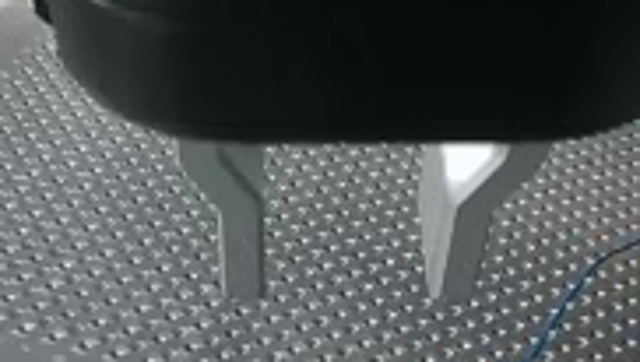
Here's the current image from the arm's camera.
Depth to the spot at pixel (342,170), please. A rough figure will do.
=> 795 millimeters.
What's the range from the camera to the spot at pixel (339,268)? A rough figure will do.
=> 711 millimeters.
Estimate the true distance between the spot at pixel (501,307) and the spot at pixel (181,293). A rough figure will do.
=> 208 millimeters.
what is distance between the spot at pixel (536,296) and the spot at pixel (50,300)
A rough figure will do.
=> 315 millimeters.
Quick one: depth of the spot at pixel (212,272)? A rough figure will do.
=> 691 millimeters.
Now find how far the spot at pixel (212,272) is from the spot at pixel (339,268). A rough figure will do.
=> 85 millimeters.
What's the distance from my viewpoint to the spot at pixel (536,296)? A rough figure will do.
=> 710 millimeters.
